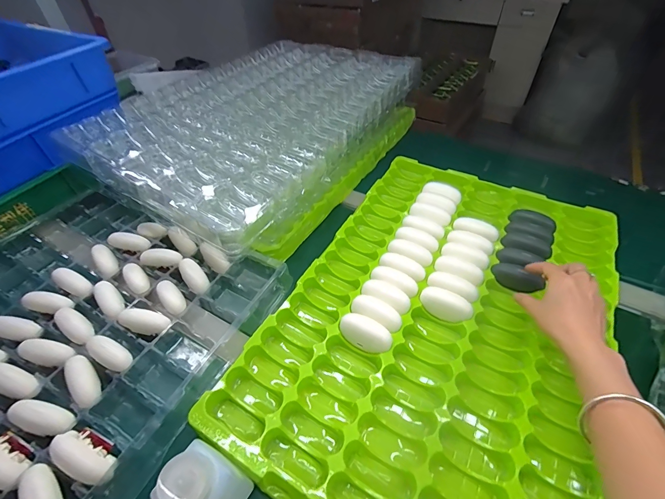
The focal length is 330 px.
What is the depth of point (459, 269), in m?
0.46
